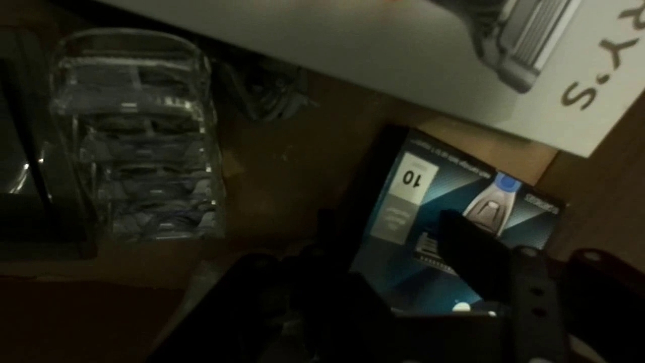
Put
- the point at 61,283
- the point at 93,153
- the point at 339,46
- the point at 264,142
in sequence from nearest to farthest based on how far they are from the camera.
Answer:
1. the point at 339,46
2. the point at 93,153
3. the point at 264,142
4. the point at 61,283

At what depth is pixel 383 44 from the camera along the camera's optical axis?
0.107m

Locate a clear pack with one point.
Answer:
(145, 145)

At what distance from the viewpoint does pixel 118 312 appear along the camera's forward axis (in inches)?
6.93

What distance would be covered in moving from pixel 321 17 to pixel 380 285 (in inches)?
4.47

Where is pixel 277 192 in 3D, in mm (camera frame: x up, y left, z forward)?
(-4, 21, 165)

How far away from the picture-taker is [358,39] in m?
0.106

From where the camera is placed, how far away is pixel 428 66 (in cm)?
11.2

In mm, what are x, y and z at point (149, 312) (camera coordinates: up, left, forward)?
(-62, 84, 178)

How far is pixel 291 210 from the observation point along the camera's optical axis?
0.561ft

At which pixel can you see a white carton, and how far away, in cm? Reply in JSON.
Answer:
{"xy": [383, 46], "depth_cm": 10.8}

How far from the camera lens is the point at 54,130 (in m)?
0.123

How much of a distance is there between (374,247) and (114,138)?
0.349 feet

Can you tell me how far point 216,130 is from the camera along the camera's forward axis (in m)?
0.143

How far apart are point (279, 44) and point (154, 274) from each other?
13.4 cm

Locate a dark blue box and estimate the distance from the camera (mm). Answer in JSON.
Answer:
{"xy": [439, 187], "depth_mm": 148}

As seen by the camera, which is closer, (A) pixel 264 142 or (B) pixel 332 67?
(B) pixel 332 67

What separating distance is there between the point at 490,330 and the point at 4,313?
0.657 ft

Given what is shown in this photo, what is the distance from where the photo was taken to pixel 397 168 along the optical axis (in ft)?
0.466

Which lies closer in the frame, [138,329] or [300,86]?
[300,86]
